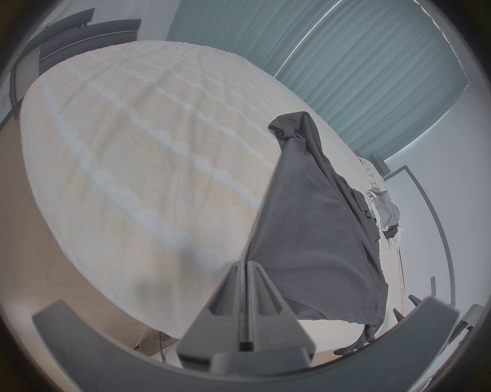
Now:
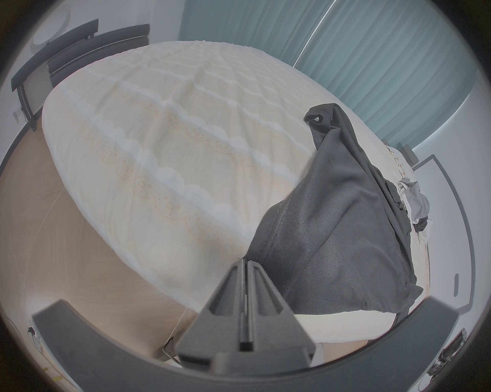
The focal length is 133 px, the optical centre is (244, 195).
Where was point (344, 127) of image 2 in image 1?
[310, 136]
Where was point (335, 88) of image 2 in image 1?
[313, 99]
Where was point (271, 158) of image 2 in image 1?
[213, 164]
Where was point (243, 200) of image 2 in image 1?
[172, 206]
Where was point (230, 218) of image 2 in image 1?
[155, 225]
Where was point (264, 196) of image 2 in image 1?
[196, 203]
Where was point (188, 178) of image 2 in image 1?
[121, 182]
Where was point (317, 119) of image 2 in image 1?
[279, 126]
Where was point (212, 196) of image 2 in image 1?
[141, 201]
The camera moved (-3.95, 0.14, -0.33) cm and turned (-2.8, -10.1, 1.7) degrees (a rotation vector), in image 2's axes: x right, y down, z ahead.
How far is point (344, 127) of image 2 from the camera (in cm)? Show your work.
In image 1: (310, 136)
Lens distortion: too large to triangulate
Depth ≈ 23.0 cm
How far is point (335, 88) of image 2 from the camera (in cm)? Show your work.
In image 1: (313, 99)
Lens distortion: too large to triangulate
Depth ≈ 96.5 cm
